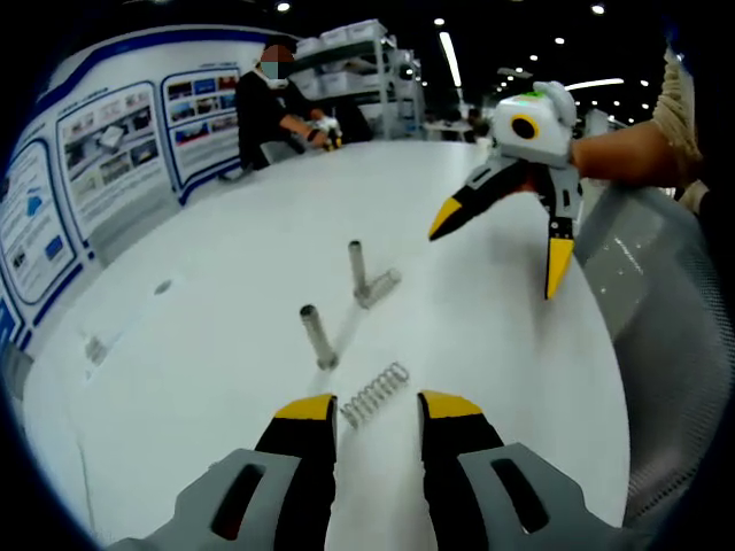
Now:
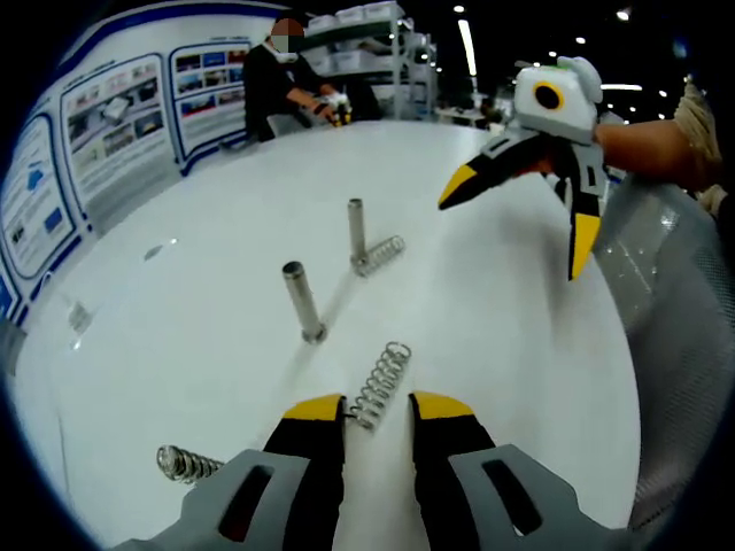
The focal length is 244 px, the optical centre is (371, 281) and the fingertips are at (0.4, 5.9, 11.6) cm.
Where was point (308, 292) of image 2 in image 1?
[322, 329]
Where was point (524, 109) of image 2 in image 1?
[503, 139]
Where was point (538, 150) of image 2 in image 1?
[519, 175]
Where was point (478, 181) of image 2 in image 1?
[463, 213]
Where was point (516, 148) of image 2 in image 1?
[497, 177]
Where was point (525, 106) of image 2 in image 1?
[504, 136]
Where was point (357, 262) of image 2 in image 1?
[360, 296]
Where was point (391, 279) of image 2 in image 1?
[390, 308]
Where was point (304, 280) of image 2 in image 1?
[319, 320]
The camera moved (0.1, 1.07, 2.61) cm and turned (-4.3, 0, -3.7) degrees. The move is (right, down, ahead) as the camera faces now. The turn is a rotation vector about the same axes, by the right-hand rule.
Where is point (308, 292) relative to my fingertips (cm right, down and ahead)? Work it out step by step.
Same point in image 1: (322, 329)
Lens distortion: too large to triangulate
Depth ~ 12.9 cm
Right of the camera = (x - centre x) * depth / focal length = (308 - 371) * 12.9 / 244 = -3.3 cm
Down from the camera = (y - centre y) * depth / focal length = (292 - 281) * 12.9 / 244 = 0.6 cm
From the fingertips = (right, down, depth) - fingertips = (-3.3, 0.6, 12.9) - (0.4, 5.9, 11.6) = (-3.7, -5.3, 1.3) cm
Between the fingers? no
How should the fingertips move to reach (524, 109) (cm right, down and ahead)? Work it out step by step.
Same point in image 1: (503, 139)
Lens distortion: too large to triangulate
Depth ~ 14.4 cm
Right of the camera ~ 13.5 cm
Down from the camera ~ -15.2 cm
From the fingertips = (right, down, depth) - fingertips = (13.5, -15.2, 14.4) - (0.4, 5.9, 11.6) = (13.1, -21.1, 2.8) cm
Between the fingers? no
